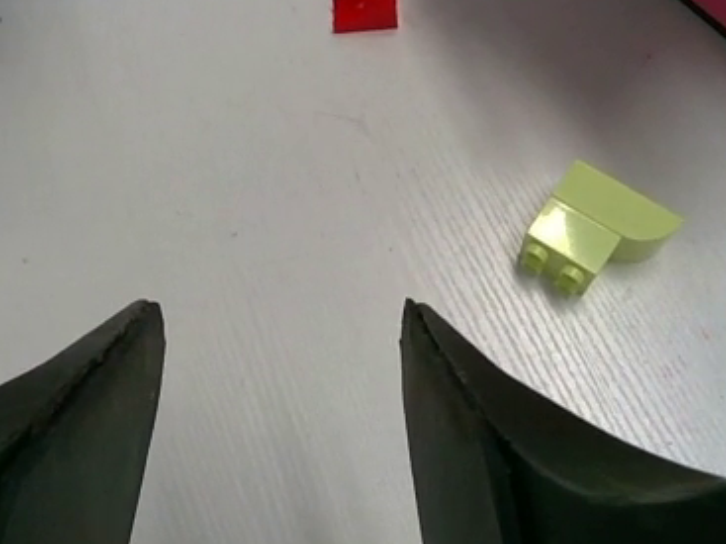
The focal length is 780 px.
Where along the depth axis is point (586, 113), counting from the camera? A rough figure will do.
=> Looks like 35 centimeters.
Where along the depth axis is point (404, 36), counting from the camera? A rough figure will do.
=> Looks like 37 centimeters.
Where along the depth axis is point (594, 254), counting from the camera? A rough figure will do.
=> Looks like 30 centimeters.
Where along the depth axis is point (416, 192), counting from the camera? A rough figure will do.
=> Looks like 35 centimeters.
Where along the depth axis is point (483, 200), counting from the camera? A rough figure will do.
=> Looks like 35 centimeters.
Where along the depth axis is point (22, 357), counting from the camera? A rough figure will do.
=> Looks like 35 centimeters.
